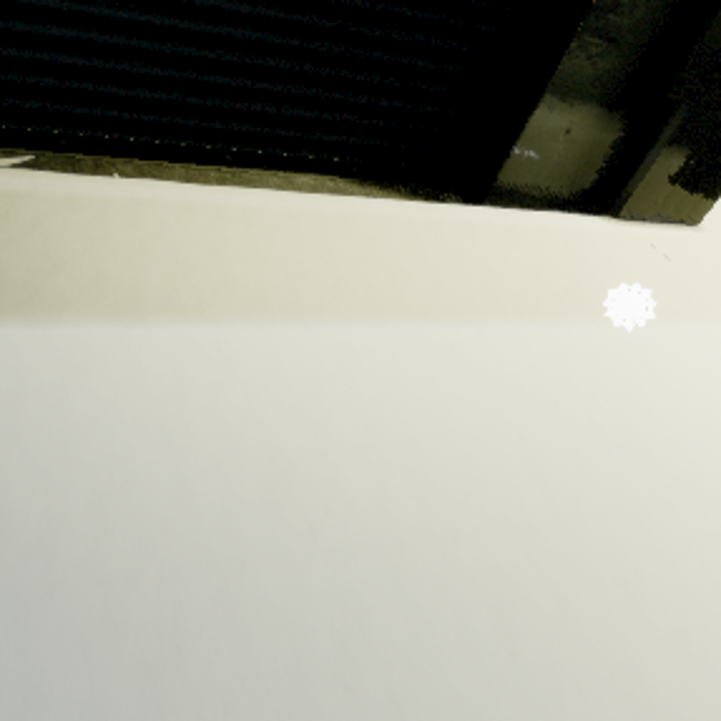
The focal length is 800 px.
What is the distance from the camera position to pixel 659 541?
3578mm

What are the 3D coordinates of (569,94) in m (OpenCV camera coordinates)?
(1.27, -1.70, 5.60)

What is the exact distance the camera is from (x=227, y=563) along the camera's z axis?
8.46 ft

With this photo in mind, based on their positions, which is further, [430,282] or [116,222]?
[430,282]

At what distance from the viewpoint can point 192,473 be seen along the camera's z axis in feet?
9.25

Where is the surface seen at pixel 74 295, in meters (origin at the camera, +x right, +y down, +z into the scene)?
(-1.24, -0.29, 3.32)

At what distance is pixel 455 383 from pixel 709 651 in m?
1.46

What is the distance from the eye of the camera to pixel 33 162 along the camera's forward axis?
4308 mm

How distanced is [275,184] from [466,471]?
8.30ft

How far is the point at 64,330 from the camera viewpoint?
3.14 meters

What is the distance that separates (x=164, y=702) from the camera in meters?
2.13

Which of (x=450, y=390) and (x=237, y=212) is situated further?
(x=237, y=212)

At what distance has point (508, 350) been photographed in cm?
434

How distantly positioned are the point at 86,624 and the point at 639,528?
236 cm

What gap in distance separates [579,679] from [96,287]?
95.7 inches

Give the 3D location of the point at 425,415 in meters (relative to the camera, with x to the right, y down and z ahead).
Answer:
(0.26, 0.25, 3.64)

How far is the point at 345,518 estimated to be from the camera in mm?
2954

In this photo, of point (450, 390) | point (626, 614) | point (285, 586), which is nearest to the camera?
point (285, 586)

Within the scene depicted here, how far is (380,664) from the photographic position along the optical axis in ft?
8.28

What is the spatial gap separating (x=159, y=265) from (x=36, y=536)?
5.61 feet

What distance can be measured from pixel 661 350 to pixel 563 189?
1.72 m

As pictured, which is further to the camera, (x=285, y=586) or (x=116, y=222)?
(x=116, y=222)

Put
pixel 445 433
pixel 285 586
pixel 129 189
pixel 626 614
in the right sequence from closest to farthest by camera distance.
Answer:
pixel 285 586 → pixel 626 614 → pixel 445 433 → pixel 129 189
